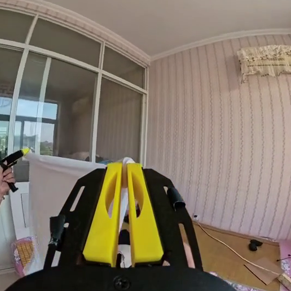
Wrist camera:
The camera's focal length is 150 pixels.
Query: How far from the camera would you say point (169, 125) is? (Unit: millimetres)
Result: It's 2182 mm away.
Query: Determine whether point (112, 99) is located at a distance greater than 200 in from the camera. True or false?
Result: false
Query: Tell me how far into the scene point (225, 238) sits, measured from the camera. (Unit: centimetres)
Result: Roughly 127.0 cm from the viewpoint.
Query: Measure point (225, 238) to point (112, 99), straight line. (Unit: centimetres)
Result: They're about 213.3 cm apart.
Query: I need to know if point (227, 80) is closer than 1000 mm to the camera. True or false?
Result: false
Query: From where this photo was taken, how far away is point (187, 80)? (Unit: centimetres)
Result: 203.7 cm from the camera.
